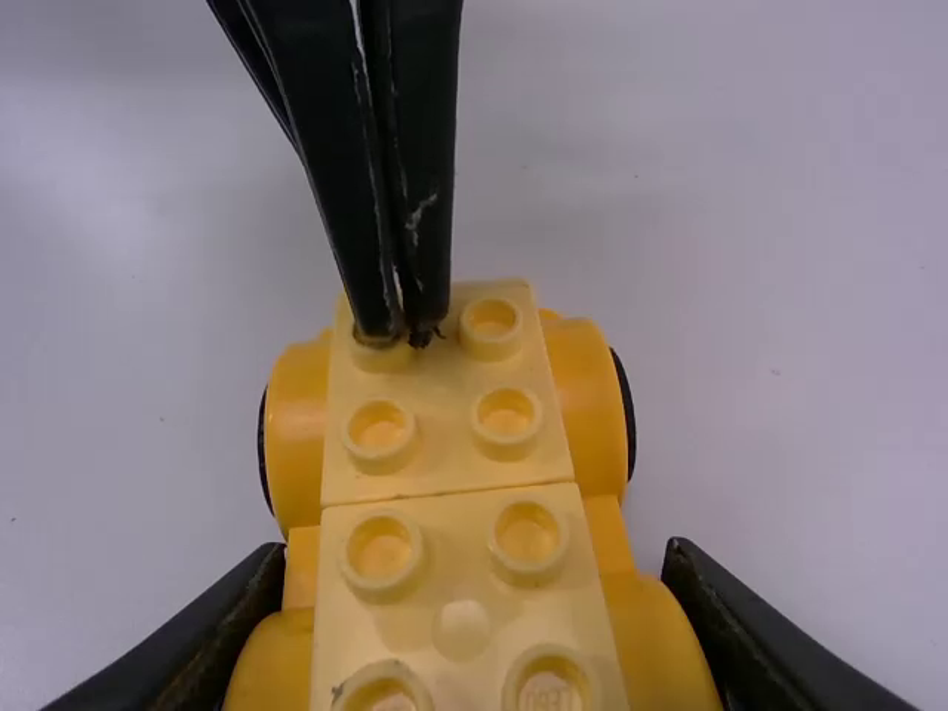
<question>How far does the block located at column 462, row 600 lie from the point of view of this shot?</question>
<answer>about 6.5 centimetres</answer>
<question>how much to nudge the hand left or right for the block located at column 462, row 600</question>
<answer>0.2 centimetres left</answer>
